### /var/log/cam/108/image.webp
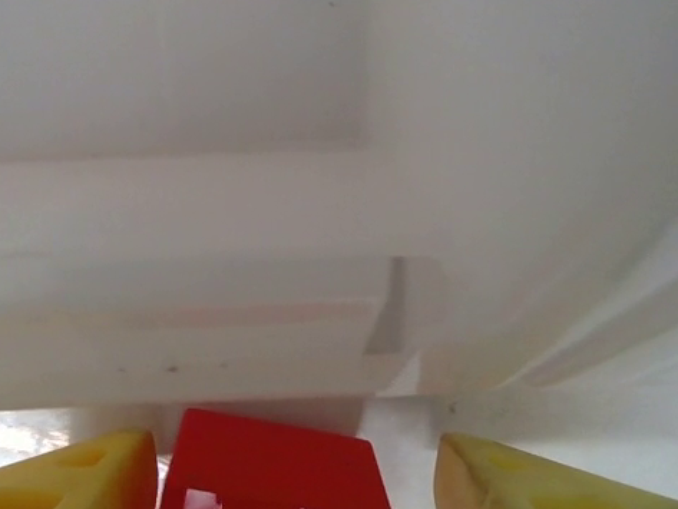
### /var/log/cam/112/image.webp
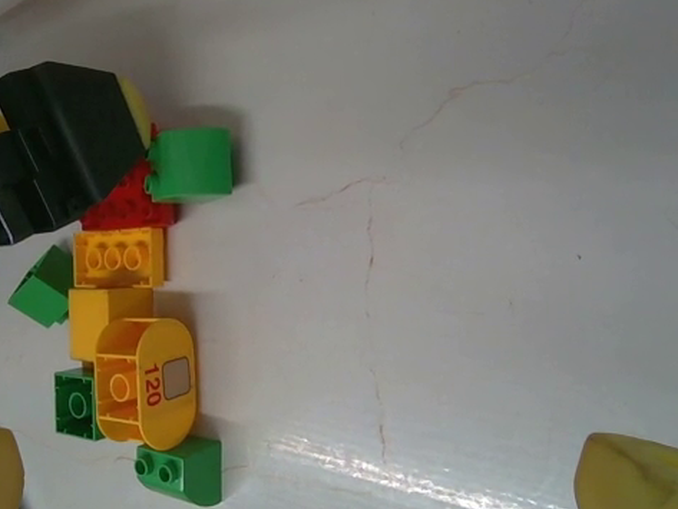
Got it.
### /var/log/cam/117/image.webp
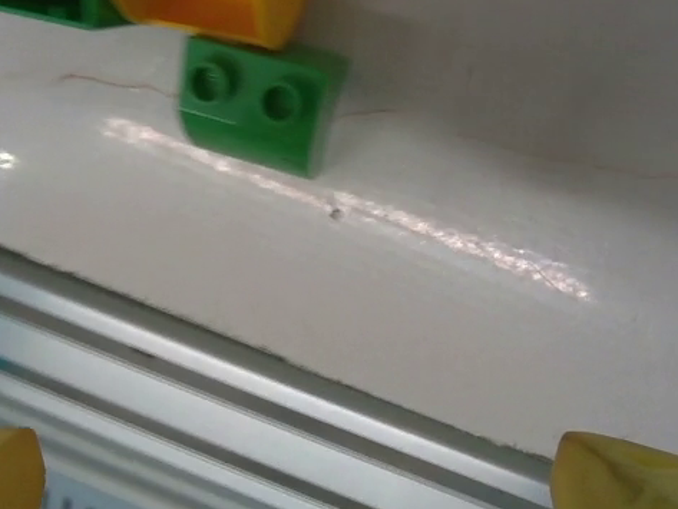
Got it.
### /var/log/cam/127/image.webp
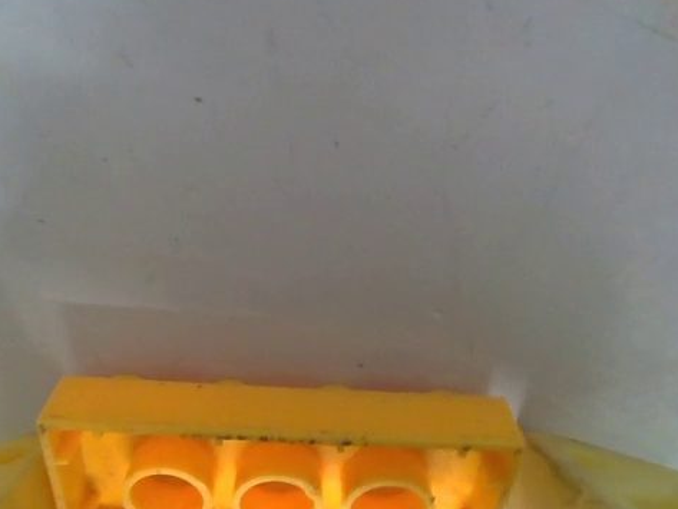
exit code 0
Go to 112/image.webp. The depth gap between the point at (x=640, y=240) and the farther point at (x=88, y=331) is 8.5cm.
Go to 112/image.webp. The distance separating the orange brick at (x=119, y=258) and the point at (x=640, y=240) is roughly 24.3cm.
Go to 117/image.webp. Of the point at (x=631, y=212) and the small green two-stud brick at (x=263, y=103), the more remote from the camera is the point at (x=631, y=212).
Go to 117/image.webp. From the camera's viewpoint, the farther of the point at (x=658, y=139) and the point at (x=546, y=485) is the point at (x=546, y=485).
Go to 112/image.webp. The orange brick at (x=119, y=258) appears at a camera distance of 29.9cm.
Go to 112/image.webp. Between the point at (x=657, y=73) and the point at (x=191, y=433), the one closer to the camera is the point at (x=657, y=73).
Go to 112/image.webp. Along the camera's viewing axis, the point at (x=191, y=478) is 26.1cm out.
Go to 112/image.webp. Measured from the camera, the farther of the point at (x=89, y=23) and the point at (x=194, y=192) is the point at (x=89, y=23).
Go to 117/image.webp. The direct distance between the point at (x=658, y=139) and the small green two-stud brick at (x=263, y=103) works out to 9.2cm.
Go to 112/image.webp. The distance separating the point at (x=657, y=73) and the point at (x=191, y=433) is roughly 25.8cm.
